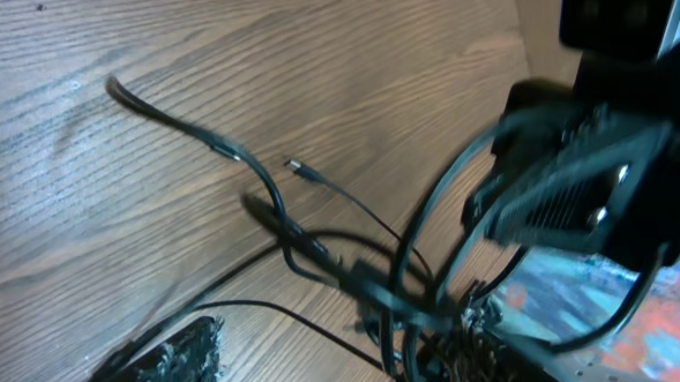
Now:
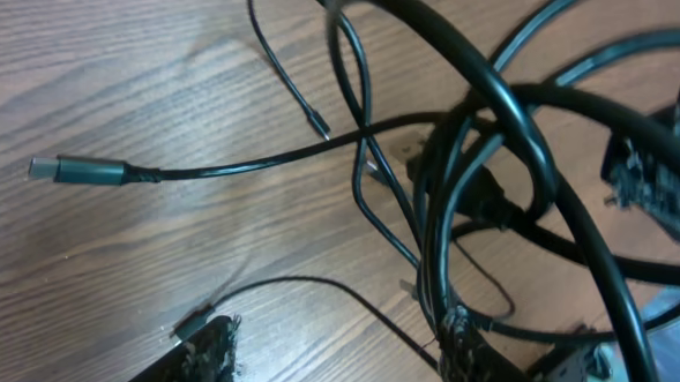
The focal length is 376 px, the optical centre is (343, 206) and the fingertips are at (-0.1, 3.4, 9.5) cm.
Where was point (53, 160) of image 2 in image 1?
out of view
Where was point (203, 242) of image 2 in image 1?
[121, 261]
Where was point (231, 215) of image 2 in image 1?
[147, 229]
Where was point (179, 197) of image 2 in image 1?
[87, 219]
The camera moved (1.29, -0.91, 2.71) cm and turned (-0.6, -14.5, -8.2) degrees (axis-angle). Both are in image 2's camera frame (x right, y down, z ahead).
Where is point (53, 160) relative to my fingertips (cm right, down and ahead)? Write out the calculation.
Match in image 1: out of view, so can't triangulate
Depth by eye ≈ 25.2 cm
Right of the camera ≈ -19.7 cm
Down from the camera ≈ -3.1 cm
From the fingertips = (right, down, depth) − fingertips = (-19.7, -3.1, 25.2) − (-0.1, 3.4, 9.5) = (-19.6, -6.5, 15.7) cm
If I closed now, would that point be between the fingertips? no
